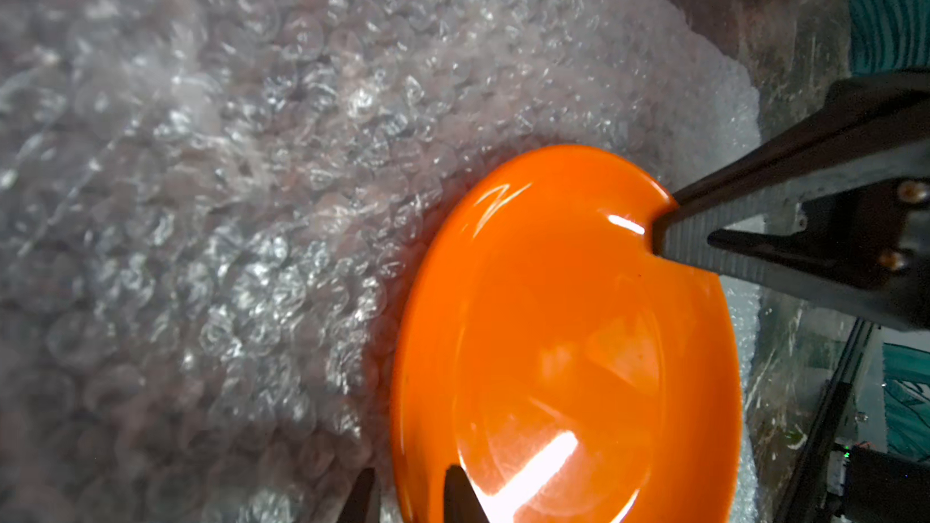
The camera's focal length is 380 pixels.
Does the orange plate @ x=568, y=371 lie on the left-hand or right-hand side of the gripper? right
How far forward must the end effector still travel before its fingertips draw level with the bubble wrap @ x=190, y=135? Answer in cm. 2.3 centimeters
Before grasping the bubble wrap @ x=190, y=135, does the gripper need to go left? yes
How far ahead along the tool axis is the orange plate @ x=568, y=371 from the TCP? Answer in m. 0.045 meters
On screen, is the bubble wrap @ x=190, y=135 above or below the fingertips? above
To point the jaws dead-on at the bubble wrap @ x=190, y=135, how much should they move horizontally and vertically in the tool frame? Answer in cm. left: 4.7 centimeters and up: 7.5 centimeters
